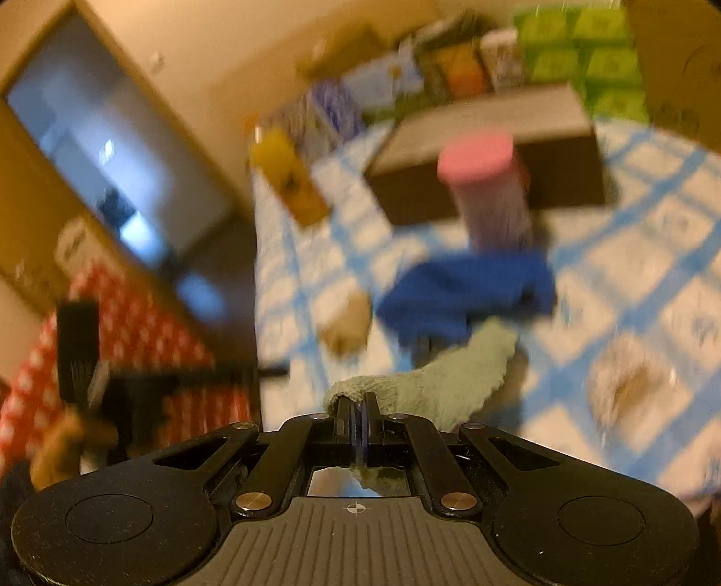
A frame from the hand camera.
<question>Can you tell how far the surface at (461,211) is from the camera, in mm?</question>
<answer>About 376 millimeters from the camera.</answer>
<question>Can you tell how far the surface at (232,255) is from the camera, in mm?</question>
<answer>About 2438 millimeters from the camera.</answer>
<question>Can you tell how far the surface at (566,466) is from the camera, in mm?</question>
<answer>About 60 millimeters from the camera.</answer>
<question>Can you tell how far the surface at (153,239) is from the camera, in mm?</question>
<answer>About 2884 millimeters from the camera.</answer>
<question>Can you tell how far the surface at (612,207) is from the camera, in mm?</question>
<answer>About 367 millimeters from the camera.</answer>
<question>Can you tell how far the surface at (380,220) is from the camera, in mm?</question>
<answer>About 622 millimeters from the camera.</answer>
